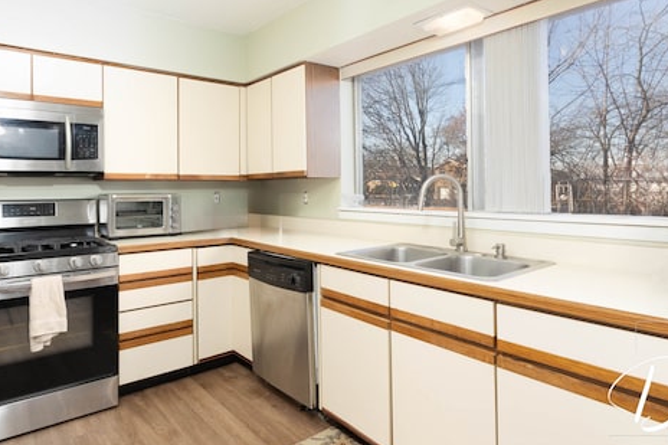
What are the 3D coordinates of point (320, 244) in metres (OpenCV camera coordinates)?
(-0.09, 0.13, 2.66)

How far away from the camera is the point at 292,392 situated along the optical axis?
2.46 m

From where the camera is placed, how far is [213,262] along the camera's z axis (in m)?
2.92

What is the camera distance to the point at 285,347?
2488mm

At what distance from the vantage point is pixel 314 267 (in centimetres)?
231

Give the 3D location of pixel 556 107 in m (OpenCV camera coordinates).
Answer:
(1.07, -0.56, 2.10)

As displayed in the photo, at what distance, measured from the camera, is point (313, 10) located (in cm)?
275

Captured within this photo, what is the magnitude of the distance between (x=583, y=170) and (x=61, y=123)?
2.95 meters

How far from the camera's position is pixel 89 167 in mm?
2650

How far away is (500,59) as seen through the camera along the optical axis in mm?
2214

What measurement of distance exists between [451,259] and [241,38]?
2.60 meters

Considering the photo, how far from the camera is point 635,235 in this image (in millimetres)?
1802

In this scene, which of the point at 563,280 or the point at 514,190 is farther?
the point at 514,190

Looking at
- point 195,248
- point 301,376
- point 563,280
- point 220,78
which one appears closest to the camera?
point 563,280

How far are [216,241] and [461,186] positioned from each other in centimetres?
164

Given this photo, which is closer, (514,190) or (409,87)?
(514,190)

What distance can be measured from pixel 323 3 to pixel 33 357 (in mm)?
2649

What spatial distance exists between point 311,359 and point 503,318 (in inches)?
44.5

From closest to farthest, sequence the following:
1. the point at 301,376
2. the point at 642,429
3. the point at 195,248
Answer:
the point at 642,429
the point at 301,376
the point at 195,248

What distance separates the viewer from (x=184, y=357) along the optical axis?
282cm

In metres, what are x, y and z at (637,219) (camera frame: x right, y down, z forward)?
(1.23, -0.02, 1.83)

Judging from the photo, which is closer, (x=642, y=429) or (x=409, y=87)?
(x=642, y=429)

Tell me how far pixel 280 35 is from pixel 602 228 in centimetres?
243
